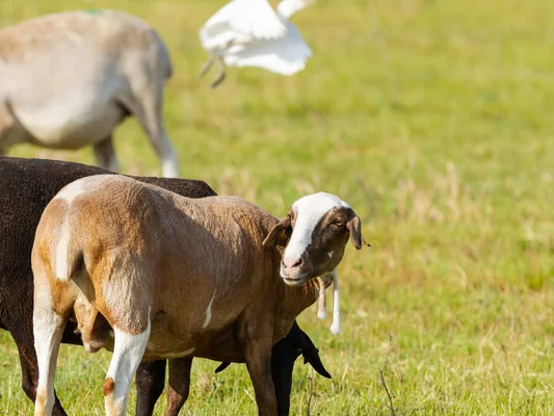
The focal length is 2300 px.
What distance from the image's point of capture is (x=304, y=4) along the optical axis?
37.8ft

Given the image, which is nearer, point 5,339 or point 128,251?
point 128,251

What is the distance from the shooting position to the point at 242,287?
939 cm

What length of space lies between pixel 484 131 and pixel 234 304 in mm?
22891

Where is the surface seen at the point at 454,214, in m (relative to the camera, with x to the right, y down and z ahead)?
(1.58, 0.06, 20.48)

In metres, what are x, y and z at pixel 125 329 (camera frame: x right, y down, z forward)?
(-0.55, 0.43, 8.26)

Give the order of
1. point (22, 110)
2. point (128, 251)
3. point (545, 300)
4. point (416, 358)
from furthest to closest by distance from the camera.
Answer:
point (22, 110)
point (545, 300)
point (416, 358)
point (128, 251)

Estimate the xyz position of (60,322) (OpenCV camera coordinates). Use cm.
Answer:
(-81, 43, 860)

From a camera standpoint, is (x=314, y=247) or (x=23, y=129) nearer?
(x=314, y=247)

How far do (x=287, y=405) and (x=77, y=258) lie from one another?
101 inches

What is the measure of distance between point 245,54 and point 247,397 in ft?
5.87

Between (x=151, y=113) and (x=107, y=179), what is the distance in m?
11.8

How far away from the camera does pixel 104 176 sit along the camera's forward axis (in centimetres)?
889

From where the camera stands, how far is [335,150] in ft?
96.4

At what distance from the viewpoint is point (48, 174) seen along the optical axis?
1015 cm

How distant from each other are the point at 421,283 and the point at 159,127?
14.7 ft

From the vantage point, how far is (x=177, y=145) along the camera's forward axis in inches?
1155

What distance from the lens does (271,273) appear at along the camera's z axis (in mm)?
9695

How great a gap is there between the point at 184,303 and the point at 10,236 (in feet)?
4.04

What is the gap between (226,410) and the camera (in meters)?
11.5

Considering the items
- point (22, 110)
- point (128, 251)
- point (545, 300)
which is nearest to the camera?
point (128, 251)

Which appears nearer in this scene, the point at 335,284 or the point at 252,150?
the point at 335,284

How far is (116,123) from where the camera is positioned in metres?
20.6
